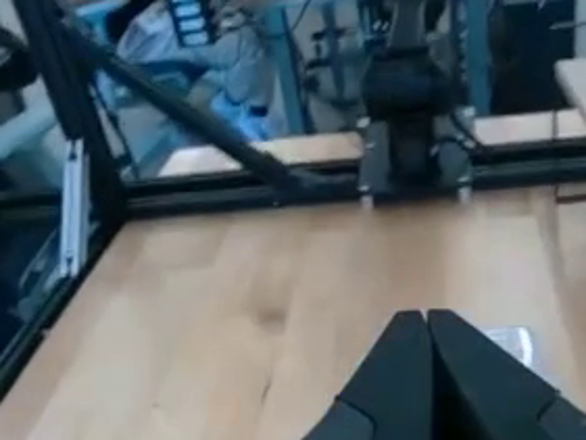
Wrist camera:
Q1. How much more distant than point 489,290 is point 92,136, in centimeters? Digits only.
A1. 20

Q2. How much more distant than point 270,413 is point 413,199, in centimeters? Digits only.
A2. 23

Q3. How much more distant than point 511,318 is point 568,163, in centimeters? Digits only.
A3. 17

Q4. What depth would a depth sensor at the camera report for point 576,134, in centimeters? Digits only.
A4. 78

Q5. Measure how far point 489,290 and point 568,163 are from each other. Use centimeters. Digits only.
A5. 22

Q6. How far apart are point 92,136 and point 270,413 in real space, point to point, in centimeters? Digits only.
A6. 42

